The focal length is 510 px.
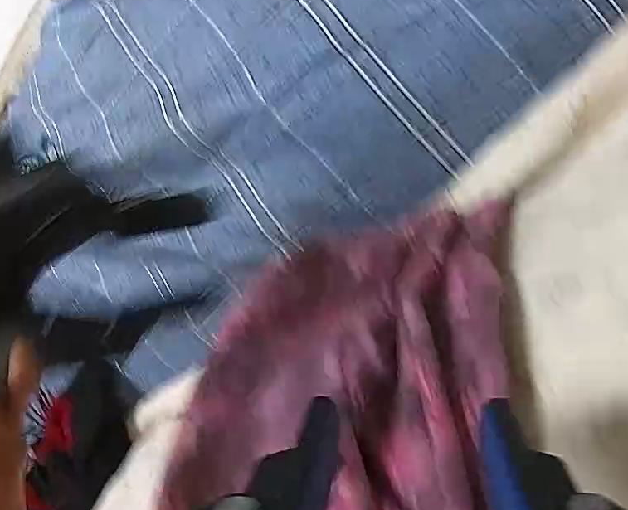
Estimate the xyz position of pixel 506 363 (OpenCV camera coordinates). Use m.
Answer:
(0.081, 0.046, 0.201)

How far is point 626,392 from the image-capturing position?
5.95 inches

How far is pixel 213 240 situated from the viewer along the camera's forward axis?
450mm

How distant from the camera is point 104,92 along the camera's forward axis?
1.481 feet

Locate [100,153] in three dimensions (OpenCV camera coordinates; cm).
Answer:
(-21.6, -10.1, 47.1)

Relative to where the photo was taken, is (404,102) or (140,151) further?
(140,151)

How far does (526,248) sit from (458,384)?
93mm

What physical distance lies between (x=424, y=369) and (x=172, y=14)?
362 millimetres

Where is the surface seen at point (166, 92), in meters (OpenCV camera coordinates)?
(-0.133, -0.141, 0.418)

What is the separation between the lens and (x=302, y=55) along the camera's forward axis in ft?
1.173

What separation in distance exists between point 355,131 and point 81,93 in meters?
0.302

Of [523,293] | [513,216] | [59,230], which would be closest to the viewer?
[59,230]

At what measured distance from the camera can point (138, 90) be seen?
43.2 centimetres

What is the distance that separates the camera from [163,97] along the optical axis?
421 millimetres

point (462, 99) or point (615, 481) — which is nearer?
point (615, 481)

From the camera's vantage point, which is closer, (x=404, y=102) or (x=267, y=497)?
(x=267, y=497)

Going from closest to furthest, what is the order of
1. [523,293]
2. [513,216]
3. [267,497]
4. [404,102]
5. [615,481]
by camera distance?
[267,497] < [615,481] < [523,293] < [513,216] < [404,102]

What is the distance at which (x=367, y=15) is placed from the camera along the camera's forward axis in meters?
0.329

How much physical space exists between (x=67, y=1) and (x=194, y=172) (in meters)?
0.262

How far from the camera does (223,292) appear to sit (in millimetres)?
468

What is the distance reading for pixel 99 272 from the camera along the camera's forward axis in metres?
0.524

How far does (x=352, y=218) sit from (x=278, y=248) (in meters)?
0.074
